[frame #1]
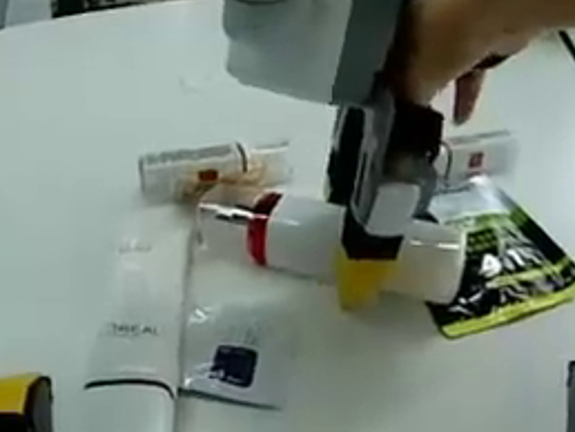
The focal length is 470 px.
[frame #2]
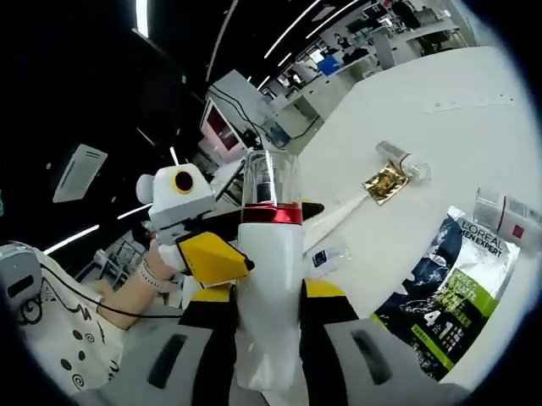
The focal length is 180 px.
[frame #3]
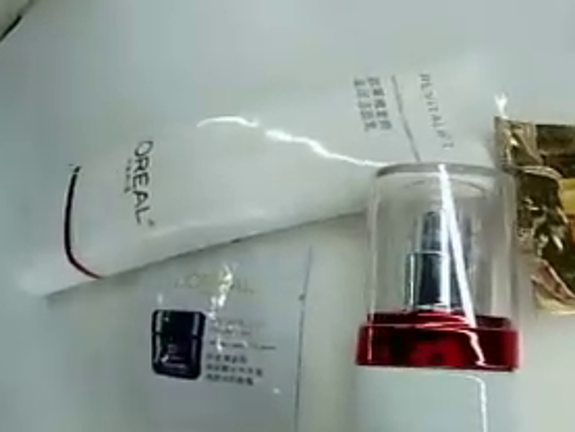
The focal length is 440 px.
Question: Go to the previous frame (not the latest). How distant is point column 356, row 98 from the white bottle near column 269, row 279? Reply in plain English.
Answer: Between the white bottle near column 269, row 279 and point column 356, row 98, the distance is 80.8 centimeters.

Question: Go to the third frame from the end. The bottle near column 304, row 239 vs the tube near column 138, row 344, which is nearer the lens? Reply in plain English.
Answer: When the bottle near column 304, row 239 and the tube near column 138, row 344 are compared by distance to the camera, the closer is the tube.

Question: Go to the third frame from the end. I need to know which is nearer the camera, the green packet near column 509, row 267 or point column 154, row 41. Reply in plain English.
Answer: Looking at the green packet near column 509, row 267 and point column 154, row 41, the camera sits closer to the green packet near column 509, row 267.

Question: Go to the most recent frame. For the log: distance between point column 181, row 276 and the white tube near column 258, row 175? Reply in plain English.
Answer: The Euclidean distance from point column 181, row 276 to the white tube near column 258, row 175 measures 4.7 centimeters.

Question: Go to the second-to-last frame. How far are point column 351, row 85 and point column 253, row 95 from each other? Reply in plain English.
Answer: Going straight from point column 351, row 85 to point column 253, row 95 covers 243.8 centimeters.

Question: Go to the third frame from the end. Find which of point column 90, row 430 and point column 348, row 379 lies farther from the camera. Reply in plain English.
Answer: Between point column 90, row 430 and point column 348, row 379, the more distant from the lens is point column 348, row 379.

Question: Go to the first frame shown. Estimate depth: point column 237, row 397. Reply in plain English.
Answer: The photo places point column 237, row 397 at a depth of 22.3 centimeters.

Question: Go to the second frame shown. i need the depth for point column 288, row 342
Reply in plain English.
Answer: Point column 288, row 342 lies at roughly 8.0 centimeters from the camera.

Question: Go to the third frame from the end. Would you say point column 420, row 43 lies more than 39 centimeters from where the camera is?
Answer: no

